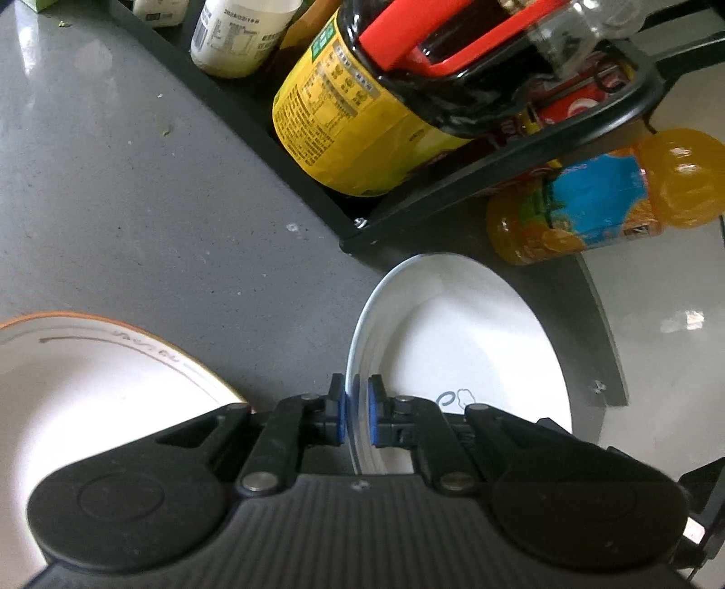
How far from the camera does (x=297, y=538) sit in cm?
4.4

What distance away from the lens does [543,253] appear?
275 millimetres

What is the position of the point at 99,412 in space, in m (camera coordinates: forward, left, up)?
(0.117, 0.119, -0.051)

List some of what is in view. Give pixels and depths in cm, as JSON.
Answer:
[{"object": "orange-rimmed plate", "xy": [91, 376], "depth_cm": 11.4}, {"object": "grey counter", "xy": [150, 204], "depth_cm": 15.3}]

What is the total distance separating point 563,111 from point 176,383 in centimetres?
29.8

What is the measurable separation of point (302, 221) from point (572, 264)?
321 mm

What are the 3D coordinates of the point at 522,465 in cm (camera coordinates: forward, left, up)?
(6.0, -3.5, -3.5)

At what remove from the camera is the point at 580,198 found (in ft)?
0.716

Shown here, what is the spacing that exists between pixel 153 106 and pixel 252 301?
140 millimetres

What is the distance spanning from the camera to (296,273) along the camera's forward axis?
196 mm

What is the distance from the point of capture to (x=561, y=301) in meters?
0.388

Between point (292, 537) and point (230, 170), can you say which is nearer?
point (292, 537)

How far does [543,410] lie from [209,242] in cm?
24.5

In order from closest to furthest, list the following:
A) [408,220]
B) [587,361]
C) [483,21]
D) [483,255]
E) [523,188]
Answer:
[483,21] → [408,220] → [523,188] → [483,255] → [587,361]

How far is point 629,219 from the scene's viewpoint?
0.633ft

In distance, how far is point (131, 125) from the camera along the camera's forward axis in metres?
0.147

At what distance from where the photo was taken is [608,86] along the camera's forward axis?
6.02 inches

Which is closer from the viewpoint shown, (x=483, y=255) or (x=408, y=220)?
(x=408, y=220)
